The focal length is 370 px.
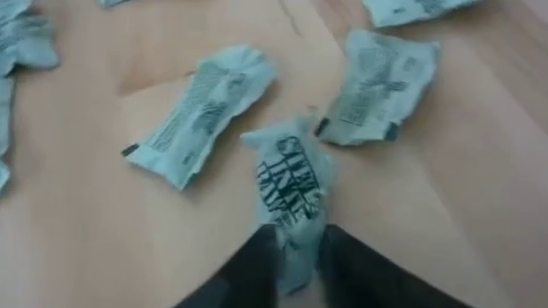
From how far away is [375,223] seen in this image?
11.2cm

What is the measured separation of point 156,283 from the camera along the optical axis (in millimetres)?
108

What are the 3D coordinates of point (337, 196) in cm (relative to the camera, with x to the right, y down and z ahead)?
(2.0, 1.4, 11.7)

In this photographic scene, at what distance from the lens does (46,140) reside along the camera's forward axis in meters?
0.138

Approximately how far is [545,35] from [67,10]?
202 millimetres

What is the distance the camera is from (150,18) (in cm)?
16.6

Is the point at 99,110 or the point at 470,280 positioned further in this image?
the point at 99,110

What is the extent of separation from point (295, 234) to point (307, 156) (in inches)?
0.89

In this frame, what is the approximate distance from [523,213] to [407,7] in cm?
8.6

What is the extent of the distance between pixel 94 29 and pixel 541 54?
181mm

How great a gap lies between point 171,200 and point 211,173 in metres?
0.016

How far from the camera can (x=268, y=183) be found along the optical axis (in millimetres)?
104

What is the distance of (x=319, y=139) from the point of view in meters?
0.127

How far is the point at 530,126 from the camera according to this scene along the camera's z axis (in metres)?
0.124

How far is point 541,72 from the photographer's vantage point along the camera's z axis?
5.27 inches

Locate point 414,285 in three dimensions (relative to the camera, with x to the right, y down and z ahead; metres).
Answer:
(0.026, 0.025, 0.068)

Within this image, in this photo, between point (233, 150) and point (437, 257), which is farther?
point (233, 150)

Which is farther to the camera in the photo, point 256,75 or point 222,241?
point 256,75

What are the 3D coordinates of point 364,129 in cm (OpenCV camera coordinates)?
(2.9, -0.8, 12.0)

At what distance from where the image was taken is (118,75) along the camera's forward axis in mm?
151

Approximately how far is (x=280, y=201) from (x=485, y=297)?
2.44 inches
